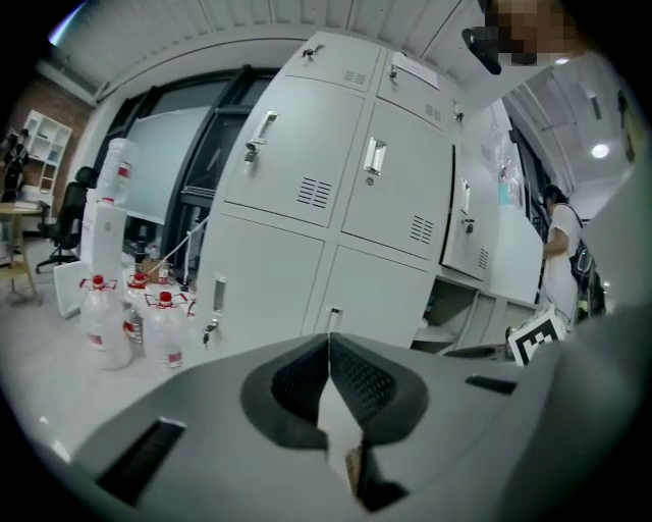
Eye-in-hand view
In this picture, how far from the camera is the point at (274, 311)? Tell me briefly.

Depth: 348 millimetres.

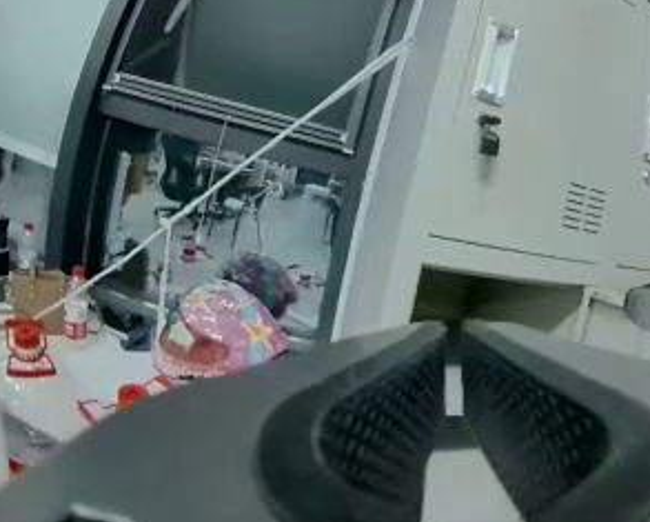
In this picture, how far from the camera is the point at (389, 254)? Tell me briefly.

Depth: 387 millimetres.

